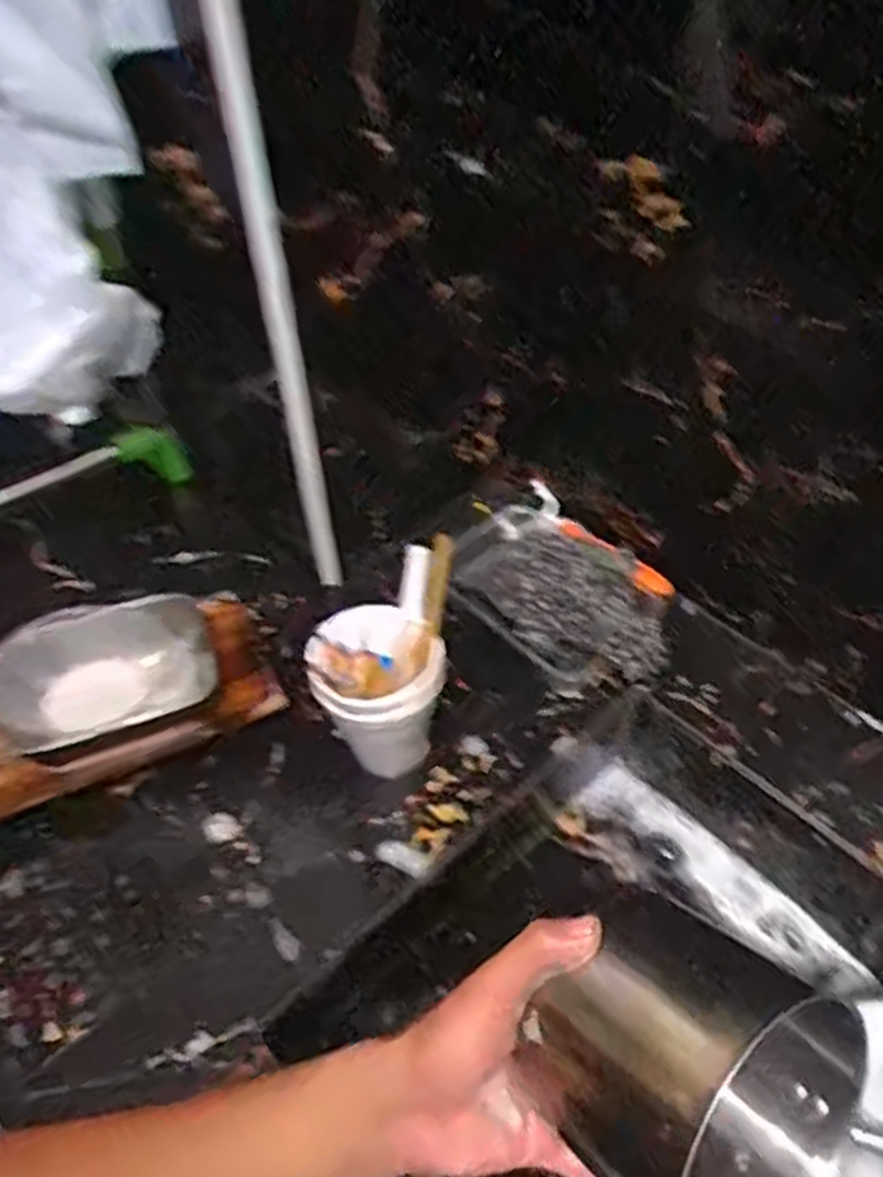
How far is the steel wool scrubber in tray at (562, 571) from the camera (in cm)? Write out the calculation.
Opposite edges: (473, 525), (660, 668)
Physical size ≈ 19.1 cm
Size in pixels = √((660 − 473)² + (668 − 525)²) = 235 px
Focal length ≈ 860 px
Distance from the camera = focal length × physical size ÷ size in pixels = 860 × 19.1 ÷ 235 = 69.9 cm
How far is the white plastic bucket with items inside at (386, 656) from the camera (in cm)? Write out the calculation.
Opposite edges: (409, 545), (397, 777)
Physical size ≈ 15.5 cm
Size in pixels = √((409 − 397)² + (777 − 545)²) = 232 px
Distance from the camera = focal length × physical size ÷ size in pixels = 860 × 15.5 ÷ 232 = 57.5 cm
